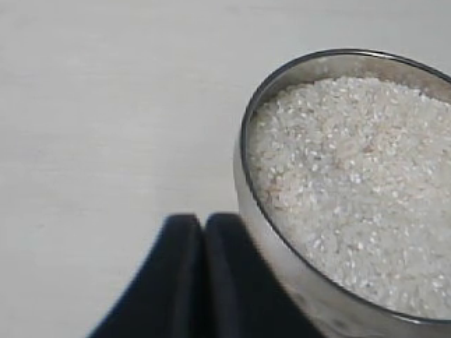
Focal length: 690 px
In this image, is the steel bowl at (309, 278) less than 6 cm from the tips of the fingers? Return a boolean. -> false
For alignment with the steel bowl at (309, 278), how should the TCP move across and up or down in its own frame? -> right by 3.9 cm, down by 7.9 cm
